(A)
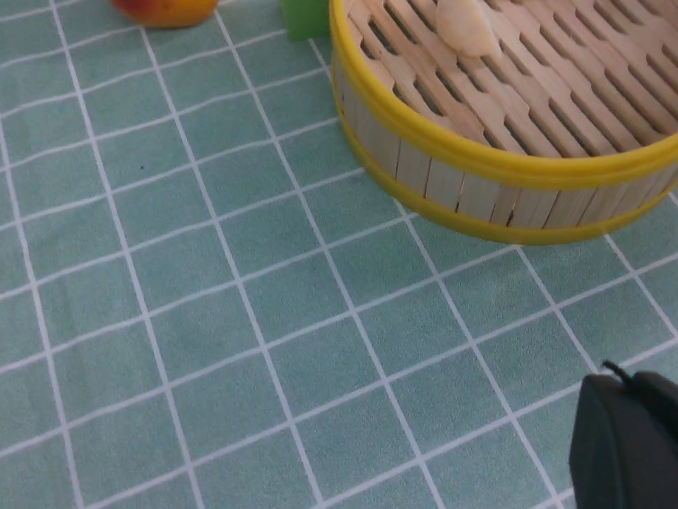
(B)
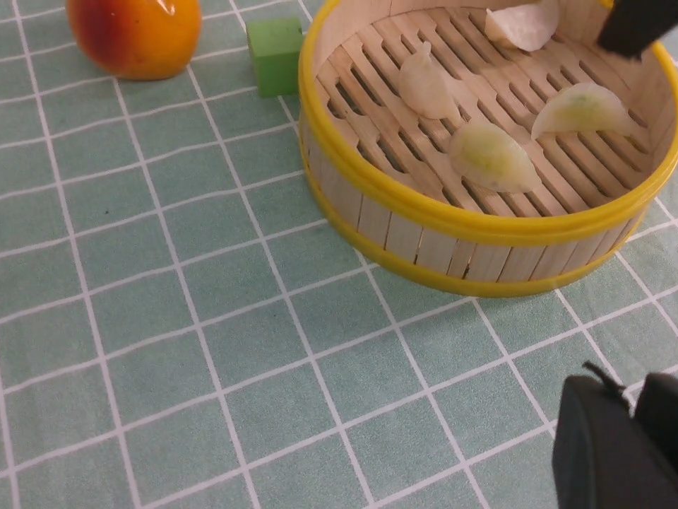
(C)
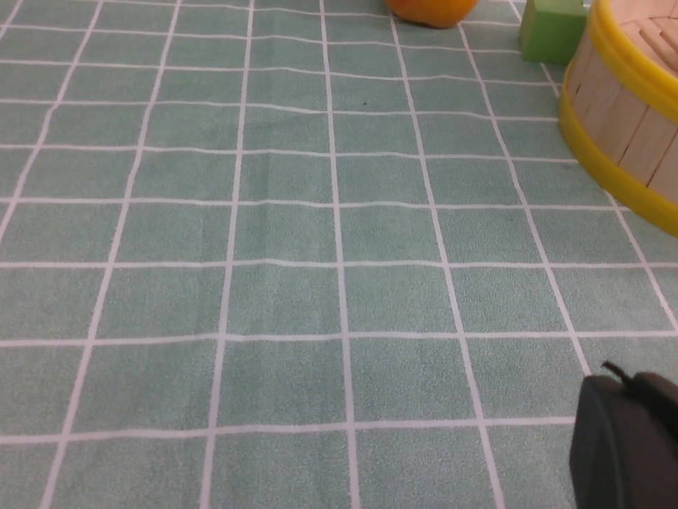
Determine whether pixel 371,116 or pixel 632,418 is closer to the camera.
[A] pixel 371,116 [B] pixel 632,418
[B]
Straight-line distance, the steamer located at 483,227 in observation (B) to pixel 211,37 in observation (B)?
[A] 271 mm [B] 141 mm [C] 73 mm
[A]
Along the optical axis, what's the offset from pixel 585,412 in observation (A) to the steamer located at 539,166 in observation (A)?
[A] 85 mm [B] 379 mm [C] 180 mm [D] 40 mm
[C]
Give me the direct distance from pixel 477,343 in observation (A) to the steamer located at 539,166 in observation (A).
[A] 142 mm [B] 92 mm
[B]
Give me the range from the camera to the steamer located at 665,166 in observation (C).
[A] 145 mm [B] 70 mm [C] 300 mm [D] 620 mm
[C]
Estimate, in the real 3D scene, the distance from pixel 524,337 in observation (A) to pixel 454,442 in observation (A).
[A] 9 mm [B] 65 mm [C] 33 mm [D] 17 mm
[B]
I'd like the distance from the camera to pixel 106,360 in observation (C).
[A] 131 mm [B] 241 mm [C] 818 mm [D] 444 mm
[B]
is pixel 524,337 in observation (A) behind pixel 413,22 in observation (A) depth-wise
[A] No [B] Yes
[A]
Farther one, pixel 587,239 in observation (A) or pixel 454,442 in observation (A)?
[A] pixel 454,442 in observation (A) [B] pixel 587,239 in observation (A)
[B]
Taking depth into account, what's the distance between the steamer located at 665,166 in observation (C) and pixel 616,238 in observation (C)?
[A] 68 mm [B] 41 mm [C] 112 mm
[B]
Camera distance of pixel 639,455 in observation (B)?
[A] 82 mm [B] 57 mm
[A]
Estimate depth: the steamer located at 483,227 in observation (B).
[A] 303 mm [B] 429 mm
[A]
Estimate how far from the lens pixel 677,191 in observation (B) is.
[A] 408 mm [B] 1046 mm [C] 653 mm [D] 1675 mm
[A]
